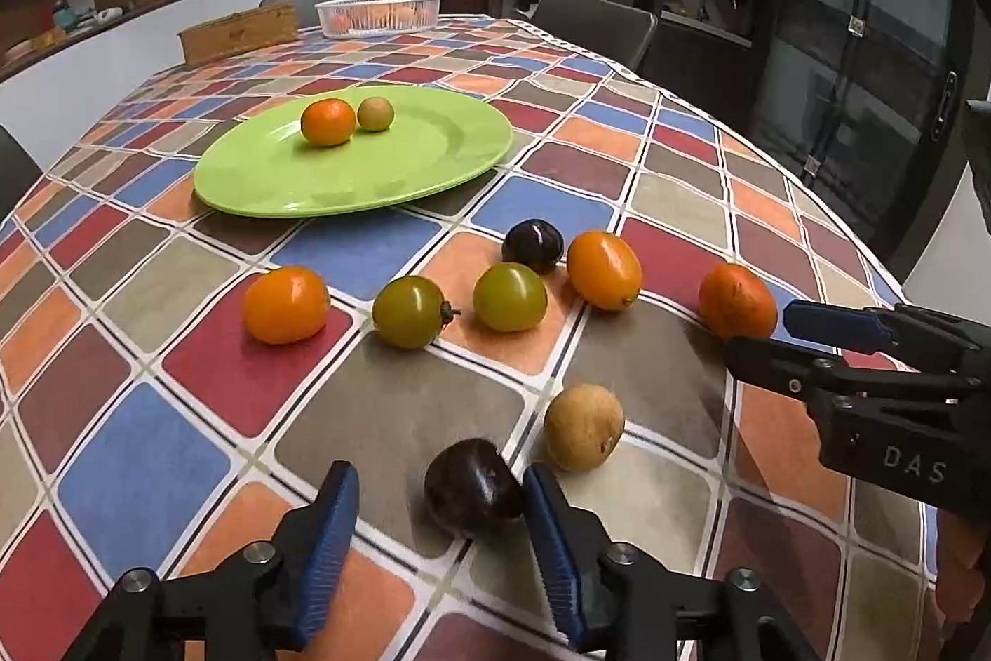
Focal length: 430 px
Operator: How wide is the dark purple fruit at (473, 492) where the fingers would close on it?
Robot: Around 2.5 centimeters, I'd say.
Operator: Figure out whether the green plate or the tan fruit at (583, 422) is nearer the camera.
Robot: Closer: the tan fruit
